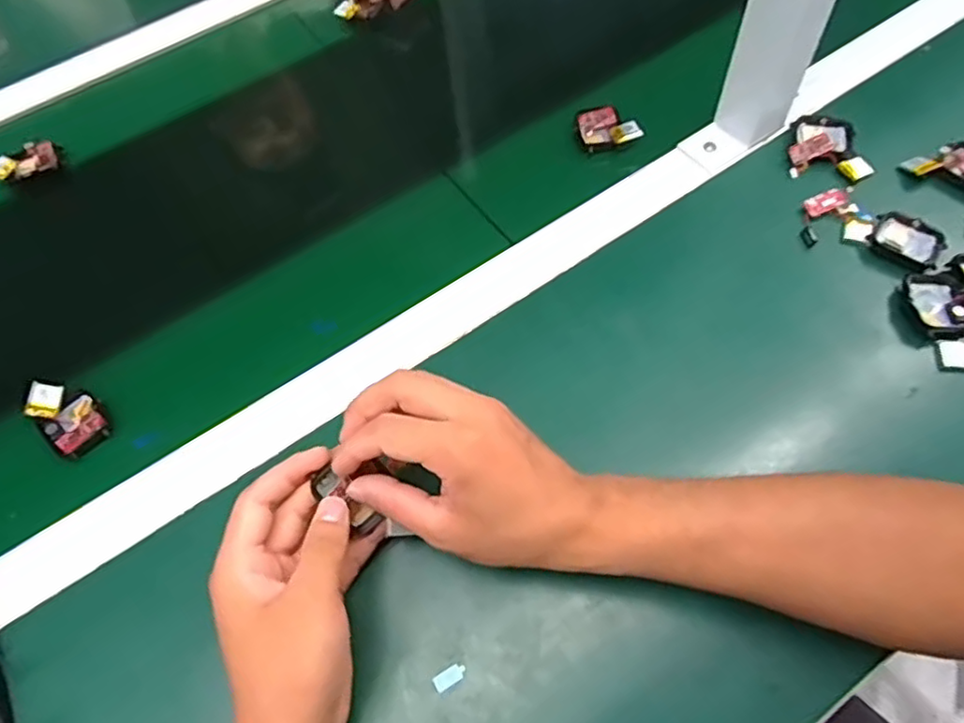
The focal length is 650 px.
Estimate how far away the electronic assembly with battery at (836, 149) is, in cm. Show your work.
Opposite edges: (788, 170), (874, 170)
Physical size ~ 6.7 cm
Size in pixels = 874 - 788 = 86 px
Distance = focal length * physical size / size in pixels = 650 * 6.7 / 86 = 50.6 cm
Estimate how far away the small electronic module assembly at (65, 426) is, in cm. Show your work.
Opposite edges: (45, 440), (101, 402)
Physical size ~ 4.4 cm
Size in pixels = sqrt((101 - 45)**2 + (440 - 402)**2) = 68 px
Distance = focal length * physical size / size in pixels = 650 * 4.4 / 68 = 42.1 cm
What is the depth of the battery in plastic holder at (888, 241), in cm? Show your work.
Opposite edges: (849, 217), (941, 254)
Physical size ~ 7.0 cm
Size in pixels = sqrt((941 - 849)**2 + (254 - 217)**2) = 99 px
Distance = focal length * physical size / size in pixels = 650 * 7.0 / 99 = 46.0 cm
